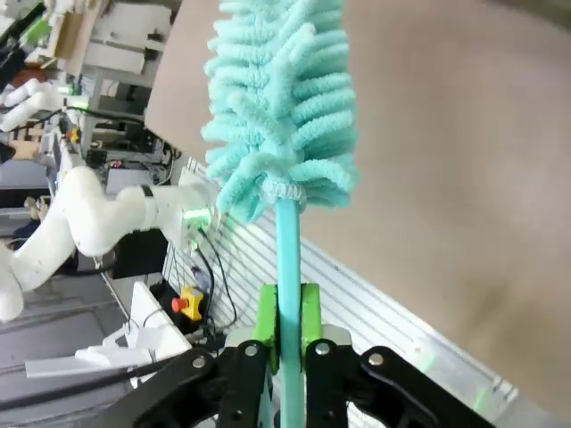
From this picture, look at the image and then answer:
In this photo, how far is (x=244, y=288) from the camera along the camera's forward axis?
830 millimetres

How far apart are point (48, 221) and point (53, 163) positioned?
2094 millimetres

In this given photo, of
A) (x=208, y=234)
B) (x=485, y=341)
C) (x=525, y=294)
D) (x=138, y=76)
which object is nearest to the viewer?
(x=525, y=294)

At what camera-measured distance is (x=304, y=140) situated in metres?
0.13

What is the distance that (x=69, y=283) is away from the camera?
3.53 m

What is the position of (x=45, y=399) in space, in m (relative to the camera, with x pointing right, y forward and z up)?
(-0.365, 0.335, -0.274)

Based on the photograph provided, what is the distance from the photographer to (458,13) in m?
0.33

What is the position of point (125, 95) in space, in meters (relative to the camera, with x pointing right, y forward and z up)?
(-1.371, 2.384, 1.064)

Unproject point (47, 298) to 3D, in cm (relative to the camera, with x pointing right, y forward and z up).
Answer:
(-302.8, 322.5, -100.1)

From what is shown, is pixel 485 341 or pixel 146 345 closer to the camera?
pixel 485 341

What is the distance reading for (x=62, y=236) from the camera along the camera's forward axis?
65.4 cm

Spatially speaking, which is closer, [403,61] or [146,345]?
[403,61]

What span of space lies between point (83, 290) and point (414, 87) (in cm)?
445.5

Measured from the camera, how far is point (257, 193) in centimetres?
13.8

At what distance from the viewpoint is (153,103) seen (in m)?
0.85

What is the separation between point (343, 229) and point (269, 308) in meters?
0.36

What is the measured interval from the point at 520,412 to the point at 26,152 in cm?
345.6

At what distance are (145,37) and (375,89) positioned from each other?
10.199 ft

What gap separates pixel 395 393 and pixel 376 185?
1.265 ft

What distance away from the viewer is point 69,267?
7.898ft

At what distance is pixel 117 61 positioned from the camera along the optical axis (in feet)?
8.03

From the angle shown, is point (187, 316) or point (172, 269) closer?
point (187, 316)

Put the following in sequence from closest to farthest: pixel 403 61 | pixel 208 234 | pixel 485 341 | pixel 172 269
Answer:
pixel 485 341
pixel 403 61
pixel 208 234
pixel 172 269
